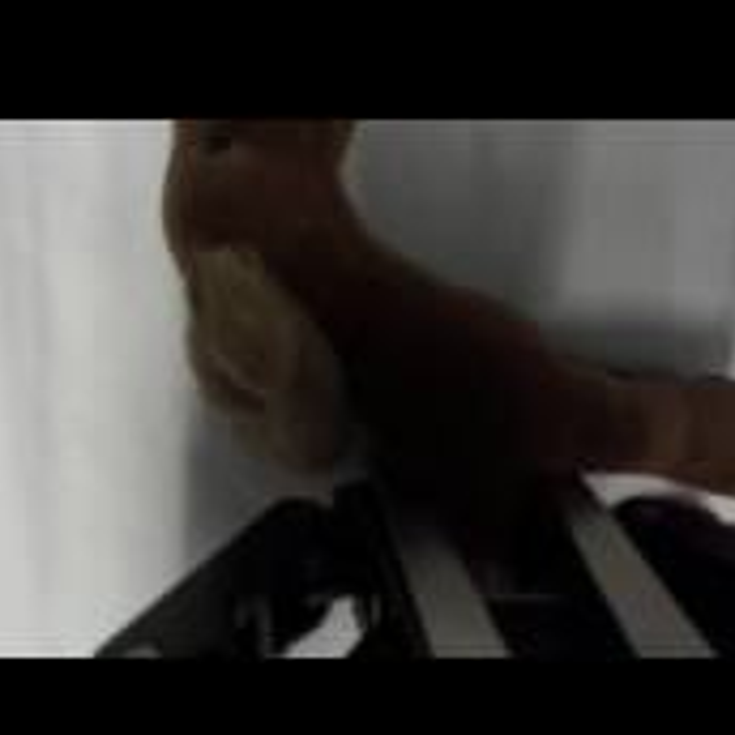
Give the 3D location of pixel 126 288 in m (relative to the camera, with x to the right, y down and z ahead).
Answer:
(-0.073, -0.024, 0.154)

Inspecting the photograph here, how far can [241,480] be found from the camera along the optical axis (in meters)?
0.17

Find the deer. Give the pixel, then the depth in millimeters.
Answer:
[412,339], 123 millimeters

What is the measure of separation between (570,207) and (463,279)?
1.48 inches

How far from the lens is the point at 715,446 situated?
0.13m

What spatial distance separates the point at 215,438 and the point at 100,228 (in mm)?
72

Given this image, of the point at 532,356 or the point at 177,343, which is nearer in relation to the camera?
the point at 532,356

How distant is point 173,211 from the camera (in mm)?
121

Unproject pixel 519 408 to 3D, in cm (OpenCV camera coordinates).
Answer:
(3.5, 1.0, 12.1)

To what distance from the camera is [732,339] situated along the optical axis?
175mm

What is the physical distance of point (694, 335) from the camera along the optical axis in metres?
0.17

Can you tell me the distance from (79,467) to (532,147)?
0.17 m

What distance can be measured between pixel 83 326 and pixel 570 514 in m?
0.14

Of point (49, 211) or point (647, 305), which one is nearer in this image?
point (49, 211)

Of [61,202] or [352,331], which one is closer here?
[352,331]

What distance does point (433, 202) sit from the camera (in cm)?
15.8

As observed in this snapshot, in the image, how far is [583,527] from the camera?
0.313 feet

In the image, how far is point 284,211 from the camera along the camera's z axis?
0.12 meters
